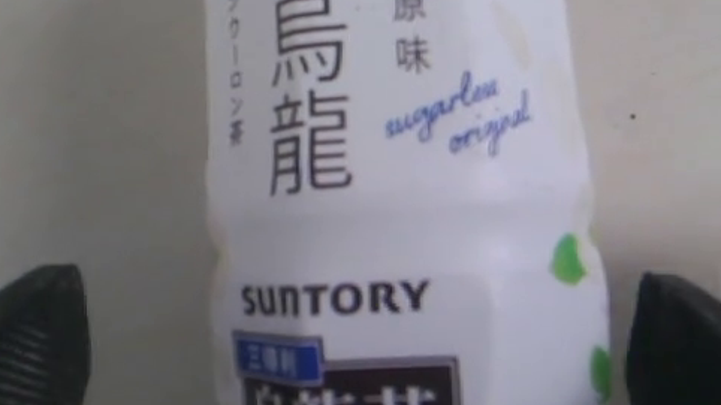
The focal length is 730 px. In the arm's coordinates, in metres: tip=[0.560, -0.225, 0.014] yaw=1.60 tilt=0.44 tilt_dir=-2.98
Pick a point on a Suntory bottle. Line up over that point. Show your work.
Suntory bottle: at (394, 175)
Spot straight below the gripper: (370, 322)
Error right in the image ≈ 0.005 m
Error up in the image ≈ 0.024 m
Image right, in the arm's axes = (cos(yaw), sin(yaw)) = (cos(1.60), sin(1.60)) = (-0.029, 1.000)
Image up, in the arm's axes = (-sin(yaw), cos(yaw)) = (-1.000, -0.029)
Move = error right × image right + error up × image up = 0.005 × (-0.029, 1.000) + 0.024 × (-1.000, -0.029) = (-0.024, 0.004) m
New position = tip + move = (0.560, -0.225) + (-0.024, 0.004) = (0.536, -0.221) m
Length of the move = √((-0.024)² + 0.004²) = 0.024 m
Already lined up (within 0.02 m)? 0.024 ≥ 0.02, so no
